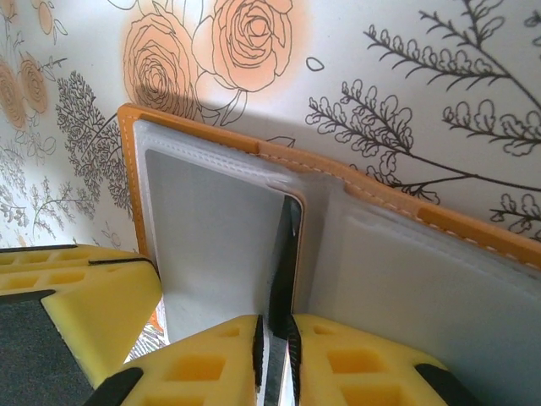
Prompt: What is the depth value of the point at column 78, row 284? Answer in inches. A rough figure will do. Tell me briefly.
Response: About 4 in.

Prompt: What is the depth value of the point at column 135, row 182? Answer in inches. A rough figure will do. Tell me briefly.
Response: About 5 in.

Prompt: What is the depth value of the point at column 91, row 159? Answer in inches. A rough figure will do. Tell me briefly.
Response: About 6 in.

Prompt: What is the depth value of the point at column 319, row 103? Answer in inches. A rough figure will do. Tell me briefly.
Response: About 3 in.

Prompt: Not the pixel distance, the real one: how far is the point at column 459, row 375 from the point at column 433, row 111? Answer in inches. A rough figure will do. Tell me briefly.
Response: Around 2 in, point to point.

